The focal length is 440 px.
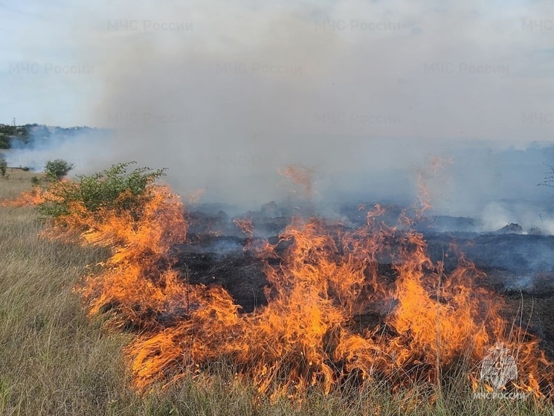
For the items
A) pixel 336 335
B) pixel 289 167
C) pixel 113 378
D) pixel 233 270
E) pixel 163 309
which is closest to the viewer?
pixel 113 378

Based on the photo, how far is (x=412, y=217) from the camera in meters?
11.4

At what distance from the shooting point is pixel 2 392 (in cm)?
320

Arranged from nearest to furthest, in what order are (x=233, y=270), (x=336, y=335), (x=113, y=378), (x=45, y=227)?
(x=113, y=378) < (x=336, y=335) < (x=233, y=270) < (x=45, y=227)

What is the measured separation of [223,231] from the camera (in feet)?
31.8

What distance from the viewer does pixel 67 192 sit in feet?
30.7

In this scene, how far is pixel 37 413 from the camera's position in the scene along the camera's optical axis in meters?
2.97

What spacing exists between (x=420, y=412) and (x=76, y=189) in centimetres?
837

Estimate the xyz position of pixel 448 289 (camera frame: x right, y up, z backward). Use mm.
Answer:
(2061, -982, -5302)

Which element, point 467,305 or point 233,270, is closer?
point 467,305

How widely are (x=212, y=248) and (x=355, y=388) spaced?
15.4 ft

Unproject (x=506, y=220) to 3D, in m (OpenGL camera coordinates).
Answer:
(6.85, -0.38, -13.22)

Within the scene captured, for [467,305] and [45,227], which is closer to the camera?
[467,305]

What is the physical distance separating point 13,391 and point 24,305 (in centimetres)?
179

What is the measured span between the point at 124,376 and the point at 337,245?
439 cm

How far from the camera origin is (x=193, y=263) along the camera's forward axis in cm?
673

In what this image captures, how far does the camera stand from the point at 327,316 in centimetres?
452

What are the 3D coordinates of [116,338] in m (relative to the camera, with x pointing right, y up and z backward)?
(-1.57, -1.28, -4.33)

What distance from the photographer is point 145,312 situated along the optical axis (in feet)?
16.8

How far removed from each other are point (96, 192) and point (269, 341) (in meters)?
6.48

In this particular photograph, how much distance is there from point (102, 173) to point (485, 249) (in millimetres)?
8459

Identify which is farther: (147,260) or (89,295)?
(147,260)

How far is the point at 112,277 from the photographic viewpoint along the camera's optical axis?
588 cm
